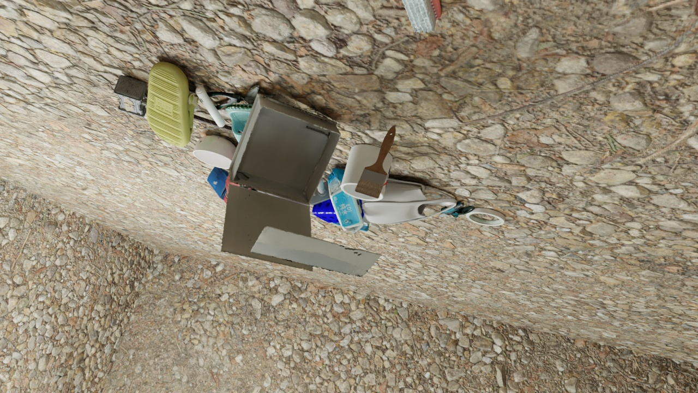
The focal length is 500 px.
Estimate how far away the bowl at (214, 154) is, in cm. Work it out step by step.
Edge pixels: (196, 144), (233, 157)
Physical size across the view ≈ 9.4 cm
Size in the image = √((233 − 196)² + (157 − 144)²) = 39 px
Depth = focal length × physical size / size in the image = 500 × 9.4 / 39 = 120.5 cm
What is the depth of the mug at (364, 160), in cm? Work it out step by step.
Edge pixels: (374, 145), (360, 199)
Physical size across the view ≈ 11.9 cm
Size in the image = √((374 − 360)² + (199 − 145)²) = 56 px
Depth = focal length × physical size / size in the image = 500 × 11.9 / 56 = 106.2 cm
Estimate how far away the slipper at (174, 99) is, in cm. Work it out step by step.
Edge pixels: (177, 66), (164, 141)
Physical size across the view ≈ 14.8 cm
Size in the image = √((177 − 164)² + (141 − 66)²) = 76 px
Depth = focal length × physical size / size in the image = 500 × 14.8 / 76 = 97.4 cm
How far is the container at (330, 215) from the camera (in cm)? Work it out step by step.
Edge pixels: (311, 212), (363, 212)
Physical size across the view ≈ 13.8 cm
Size in the image = 363 − 311 = 52 px
Depth = focal length × physical size / size in the image = 500 × 13.8 / 52 = 132.7 cm
